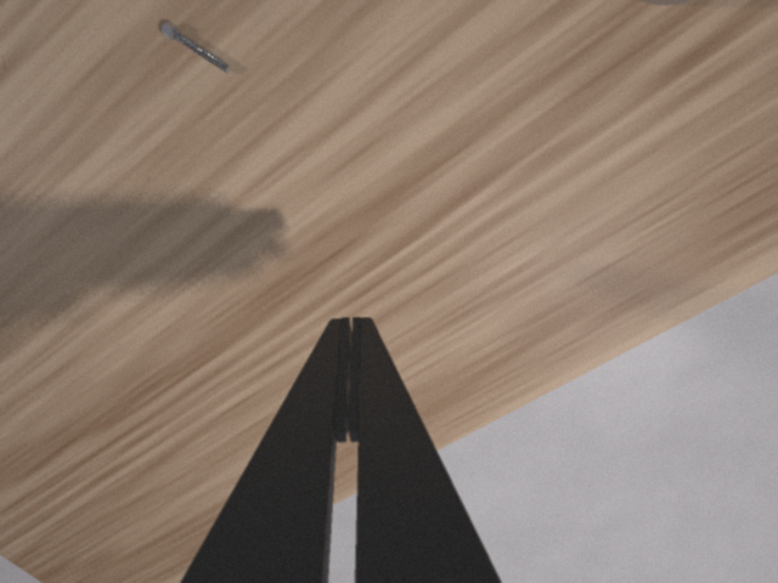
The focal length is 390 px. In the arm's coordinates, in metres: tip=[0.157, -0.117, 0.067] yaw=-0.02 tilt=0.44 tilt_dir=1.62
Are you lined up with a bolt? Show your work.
Bolt: pixel (174, 34)
Spot straight below the gripper: (364, 267)
Error right in the picture ~ -0.061 m
Error up in the picture ~ 0.086 m
Picture right, in the arm's axes = (cos(yaw), sin(yaw)) = (cos(-0.02), sin(-0.02)) = (1.000, -0.020)
Picture up, in the arm's axes = (-sin(yaw), cos(yaw)) = (0.020, 1.000)
Move = error right * picture right + error up * picture up = -0.061 * (1.000, -0.020) + 0.086 * (0.020, 1.000) = (-0.059, 0.087) m
Goal = tip + move = (0.157, -0.117) + (-0.059, 0.087) = (0.098, -0.030) m
Length of the move = sqrt((-0.059)**2 + 0.087**2) = 0.105 m
Lined up (within 0.02 m)? 0.105 >= 0.02, so no
